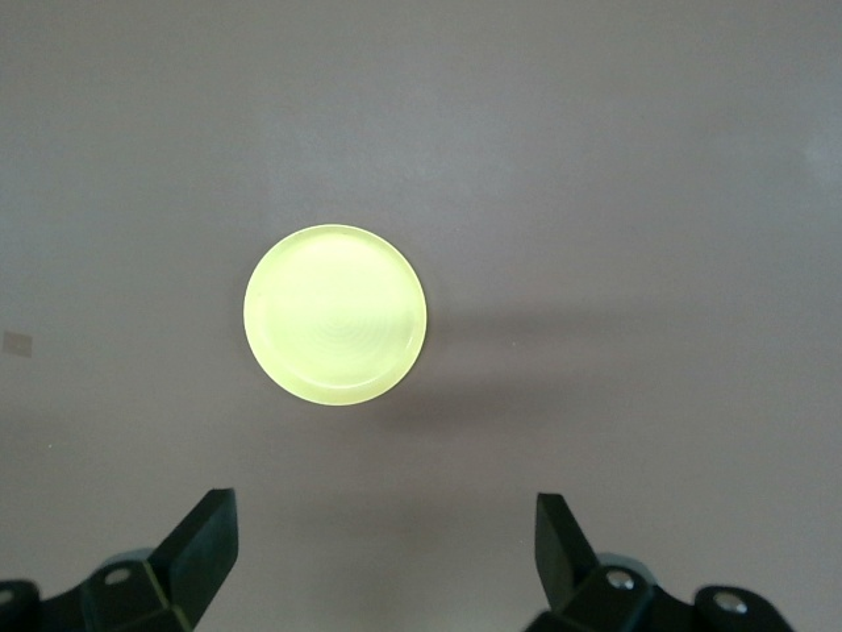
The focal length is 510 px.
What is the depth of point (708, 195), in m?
0.520
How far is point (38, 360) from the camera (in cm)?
54.4
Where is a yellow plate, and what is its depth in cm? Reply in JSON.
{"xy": [334, 310], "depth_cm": 53.5}
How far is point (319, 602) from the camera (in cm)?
58.5
